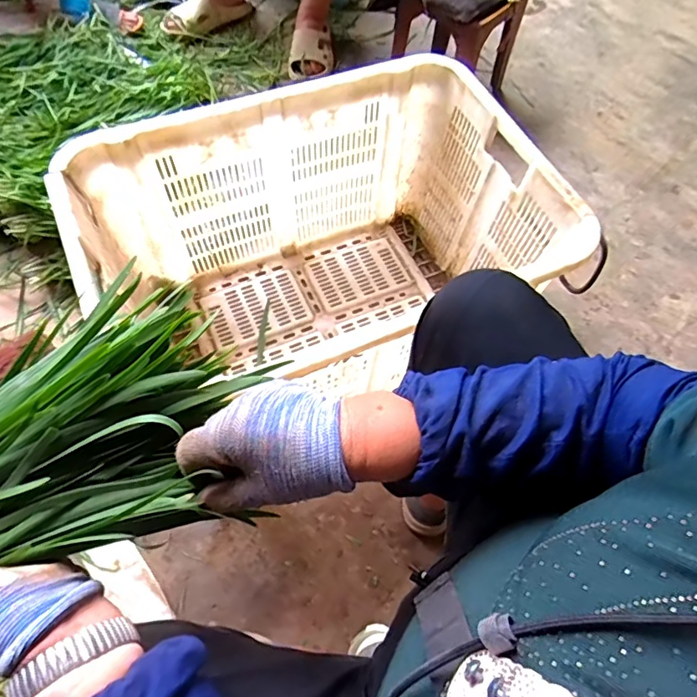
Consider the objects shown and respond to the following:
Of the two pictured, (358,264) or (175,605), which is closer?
(175,605)

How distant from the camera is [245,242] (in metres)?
1.041

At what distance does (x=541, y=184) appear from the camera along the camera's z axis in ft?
2.464

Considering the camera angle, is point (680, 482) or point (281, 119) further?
point (281, 119)

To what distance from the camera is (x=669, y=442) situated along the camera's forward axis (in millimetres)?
286

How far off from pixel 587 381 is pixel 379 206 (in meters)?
0.824

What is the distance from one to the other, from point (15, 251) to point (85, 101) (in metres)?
0.373

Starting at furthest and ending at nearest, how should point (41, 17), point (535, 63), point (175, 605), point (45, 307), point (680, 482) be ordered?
point (535, 63), point (41, 17), point (45, 307), point (175, 605), point (680, 482)

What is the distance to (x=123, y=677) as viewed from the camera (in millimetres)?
305

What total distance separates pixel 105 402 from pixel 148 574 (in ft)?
1.834

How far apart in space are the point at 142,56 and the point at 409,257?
3.093 ft

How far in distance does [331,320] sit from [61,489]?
0.701 meters

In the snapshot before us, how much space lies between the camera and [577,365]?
1.269ft

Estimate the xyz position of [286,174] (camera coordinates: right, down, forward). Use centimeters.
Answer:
(-11.7, -32.8, 93.6)

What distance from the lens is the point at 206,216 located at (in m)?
0.940

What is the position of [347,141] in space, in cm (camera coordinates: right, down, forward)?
(-0.2, -38.9, 93.6)

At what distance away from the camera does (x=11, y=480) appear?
0.350m

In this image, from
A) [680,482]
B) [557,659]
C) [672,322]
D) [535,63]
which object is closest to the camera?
[557,659]

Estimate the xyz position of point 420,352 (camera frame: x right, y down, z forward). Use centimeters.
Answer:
(7.7, 0.4, 53.1)

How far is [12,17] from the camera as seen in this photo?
4.058ft

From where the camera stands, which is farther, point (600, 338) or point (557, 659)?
point (600, 338)

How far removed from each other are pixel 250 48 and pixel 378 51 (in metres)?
0.393

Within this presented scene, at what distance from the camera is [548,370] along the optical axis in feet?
1.254
